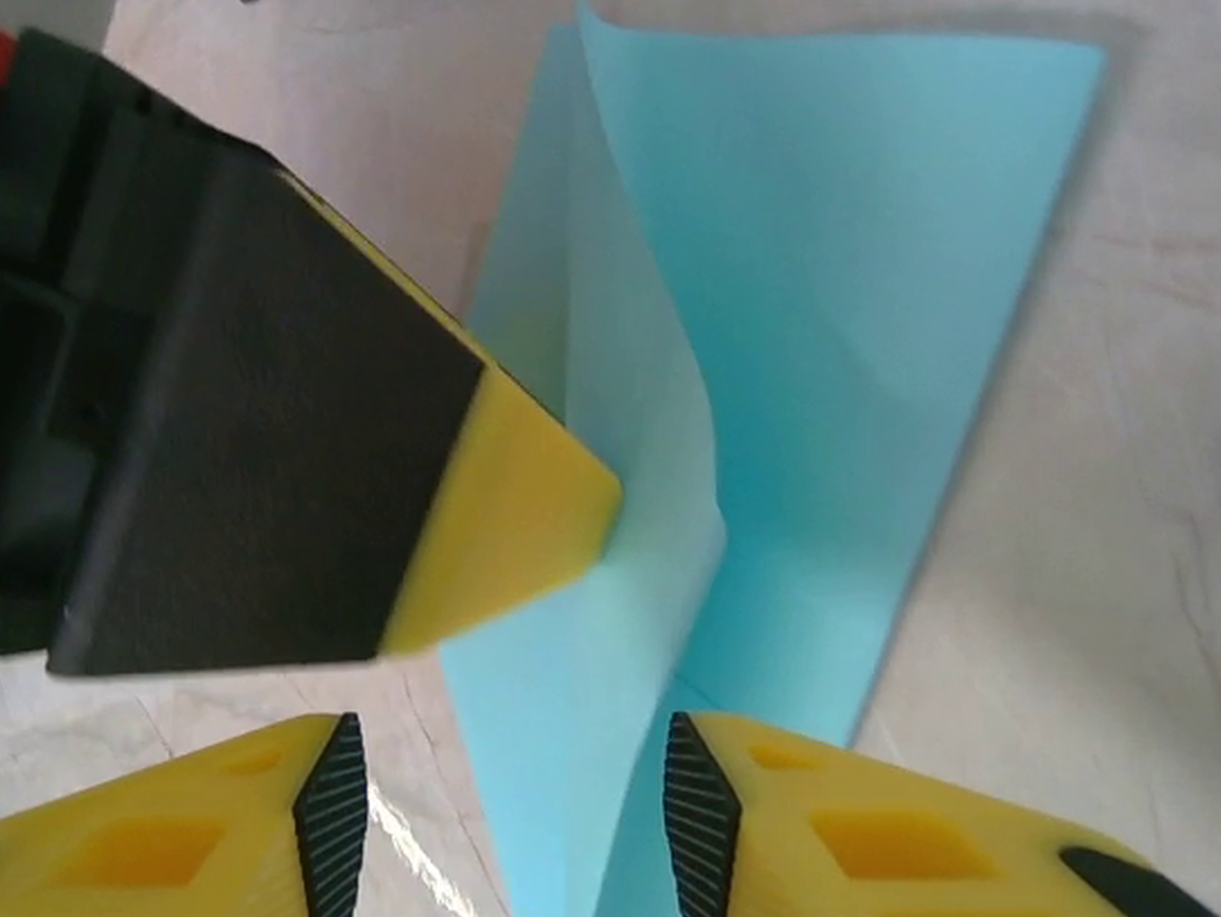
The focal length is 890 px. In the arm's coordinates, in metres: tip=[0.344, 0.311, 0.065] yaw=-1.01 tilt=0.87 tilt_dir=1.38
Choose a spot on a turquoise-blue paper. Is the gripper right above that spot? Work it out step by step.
Turquoise-blue paper: pixel (764, 242)
Spot straight below the gripper: (747, 681)
Offset right in the picture ≈ 0.007 m
Offset up in the picture ≈ 0.067 m
Picture right, in the arm's axes = (cos(yaw), sin(yaw)) = (cos(-1.01), sin(-1.01)) = (0.532, -0.847)
Picture up, in the arm's axes = (-sin(yaw), cos(yaw)) = (0.847, 0.532)
Move = offset right × picture right + offset up × picture up = 0.007 × (0.532, -0.847) + 0.067 × (0.847, 0.532) = (0.060, 0.030) m
Goal = tip + move = (0.344, 0.311) + (0.060, 0.030) = (0.404, 0.341) m
Distance to move = √(0.060² + 0.030²) = 0.067 m
Lined up (within 0.02 m)? 0.067 ≥ 0.02, so no
